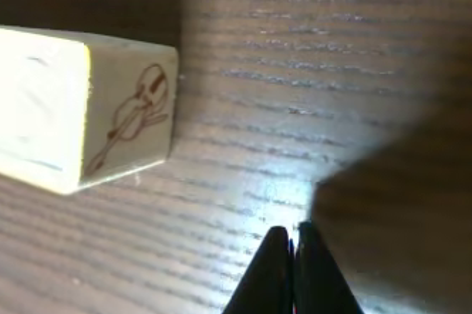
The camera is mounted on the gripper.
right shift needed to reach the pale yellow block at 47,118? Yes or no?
no
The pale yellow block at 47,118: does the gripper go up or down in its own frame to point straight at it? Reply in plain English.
For pointing at the pale yellow block at 47,118, the required vertical shift in the gripper's own frame is up.
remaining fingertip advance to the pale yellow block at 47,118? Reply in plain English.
The along-axis distance from the fingertips to the pale yellow block at 47,118 works out to 0.008 meters.
